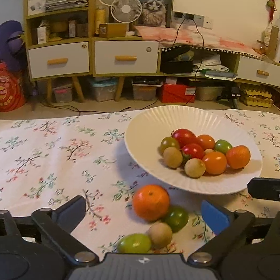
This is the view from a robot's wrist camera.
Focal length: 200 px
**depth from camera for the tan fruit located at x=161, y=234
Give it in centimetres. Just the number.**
18.6

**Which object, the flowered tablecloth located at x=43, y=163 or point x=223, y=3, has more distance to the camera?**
point x=223, y=3

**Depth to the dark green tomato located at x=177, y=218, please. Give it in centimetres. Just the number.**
20.0

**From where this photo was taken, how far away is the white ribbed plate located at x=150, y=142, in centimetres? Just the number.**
30.1

